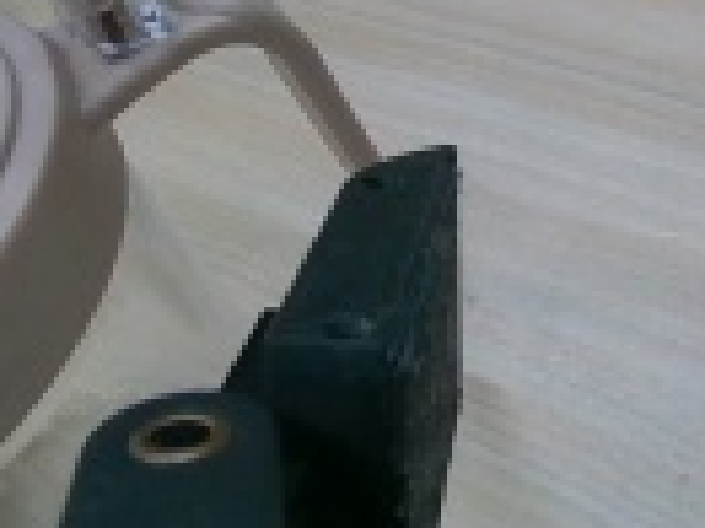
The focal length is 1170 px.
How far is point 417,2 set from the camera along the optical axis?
0.280 m

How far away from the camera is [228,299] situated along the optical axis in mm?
241

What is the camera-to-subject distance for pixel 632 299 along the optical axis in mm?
206

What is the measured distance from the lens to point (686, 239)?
209 millimetres

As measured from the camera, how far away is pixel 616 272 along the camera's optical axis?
211 mm

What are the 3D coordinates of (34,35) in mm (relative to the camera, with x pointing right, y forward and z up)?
(-37, 148, 28)

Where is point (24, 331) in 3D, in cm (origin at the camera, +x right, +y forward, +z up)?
(-3.2, 12.8, -0.6)

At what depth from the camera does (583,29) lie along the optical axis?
25.4cm

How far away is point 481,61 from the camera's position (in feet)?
0.851

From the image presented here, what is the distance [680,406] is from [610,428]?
0.040 ft

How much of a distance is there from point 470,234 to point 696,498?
72mm

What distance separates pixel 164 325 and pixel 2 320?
117mm

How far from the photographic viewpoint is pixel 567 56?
0.250 m

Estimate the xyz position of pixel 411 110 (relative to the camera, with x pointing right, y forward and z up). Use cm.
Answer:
(1.4, 25.7, 3.4)

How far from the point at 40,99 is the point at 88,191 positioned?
12mm

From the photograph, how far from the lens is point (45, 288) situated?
0.427ft
